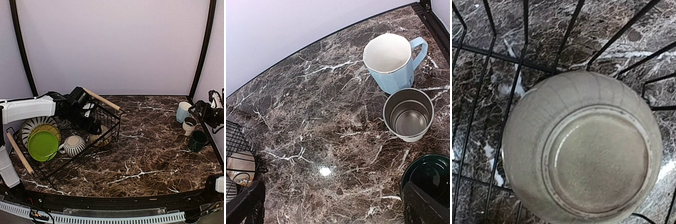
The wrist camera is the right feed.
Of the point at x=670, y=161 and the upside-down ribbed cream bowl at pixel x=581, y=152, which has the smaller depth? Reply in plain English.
The upside-down ribbed cream bowl at pixel x=581, y=152 is closest.
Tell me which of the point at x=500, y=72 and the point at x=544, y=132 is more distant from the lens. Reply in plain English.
My answer is the point at x=500, y=72.
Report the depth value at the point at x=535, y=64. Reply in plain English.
The depth is 19.0 centimeters.
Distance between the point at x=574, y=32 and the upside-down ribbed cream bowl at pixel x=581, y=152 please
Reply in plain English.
About 13.0 centimeters, straight-line.
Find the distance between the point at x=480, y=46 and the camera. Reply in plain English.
Depth: 18.4 centimeters.
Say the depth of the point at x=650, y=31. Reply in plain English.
21.1 centimeters.
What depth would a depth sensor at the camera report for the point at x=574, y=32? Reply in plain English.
About 19.8 centimeters.
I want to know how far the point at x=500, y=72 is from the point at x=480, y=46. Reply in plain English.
Close to 3.1 centimeters.
